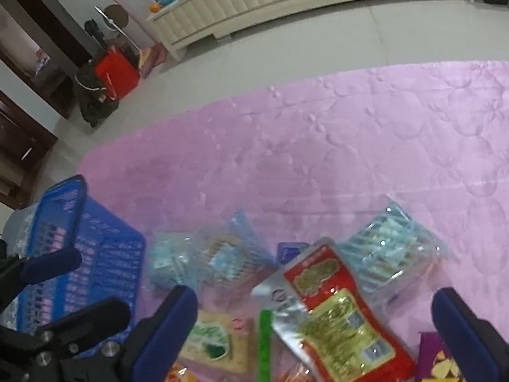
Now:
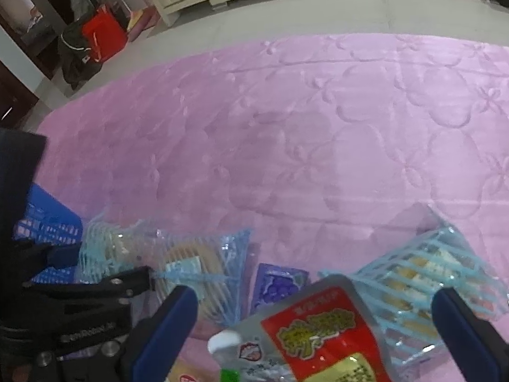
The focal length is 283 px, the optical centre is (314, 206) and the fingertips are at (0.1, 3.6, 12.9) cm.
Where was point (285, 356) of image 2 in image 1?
[300, 295]
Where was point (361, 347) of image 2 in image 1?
[345, 283]
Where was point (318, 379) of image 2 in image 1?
[321, 308]
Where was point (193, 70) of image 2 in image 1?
[218, 114]
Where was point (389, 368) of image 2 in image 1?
[364, 297]
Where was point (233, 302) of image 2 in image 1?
[264, 268]
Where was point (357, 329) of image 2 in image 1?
[341, 271]
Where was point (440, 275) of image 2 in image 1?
[389, 234]
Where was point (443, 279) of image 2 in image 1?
[391, 236]
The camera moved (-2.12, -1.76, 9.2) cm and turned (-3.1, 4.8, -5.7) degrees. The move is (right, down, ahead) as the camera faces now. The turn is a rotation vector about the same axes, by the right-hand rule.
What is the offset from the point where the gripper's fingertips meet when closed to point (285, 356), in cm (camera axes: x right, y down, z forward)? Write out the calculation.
Same point in image 1: (300, 295)
Lens distortion: too large to triangulate
Depth ≈ 12.6 cm
Right of the camera ≈ -1.5 cm
Down from the camera ≈ 7.5 cm
From the fingertips = (right, down, depth) - fingertips = (-1.5, 7.5, 12.6) - (0.1, 3.6, 12.9) = (-1.6, 3.9, -0.3) cm
Would closing now pinch that exact spot? no
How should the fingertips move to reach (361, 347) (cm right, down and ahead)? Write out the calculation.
Same point in image 1: (345, 283)
Lens distortion: too large to triangulate
Depth ≈ 12.2 cm
Right of the camera ≈ 2.2 cm
Down from the camera ≈ 6.8 cm
From the fingertips = (right, down, depth) - fingertips = (2.2, 6.8, 12.2) - (0.1, 3.6, 12.9) = (2.1, 3.2, -0.7) cm
Would closing now pinch that exact spot? no
